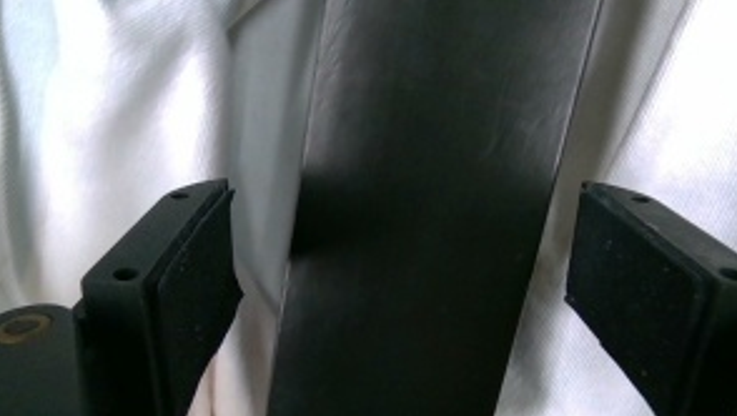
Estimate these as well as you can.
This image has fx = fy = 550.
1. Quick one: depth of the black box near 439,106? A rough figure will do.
around 10 cm
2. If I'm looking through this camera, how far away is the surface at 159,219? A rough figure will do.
around 9 cm
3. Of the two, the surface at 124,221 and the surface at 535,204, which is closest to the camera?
the surface at 535,204
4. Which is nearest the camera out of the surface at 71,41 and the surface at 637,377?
the surface at 637,377
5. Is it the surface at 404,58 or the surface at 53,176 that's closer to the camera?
the surface at 404,58
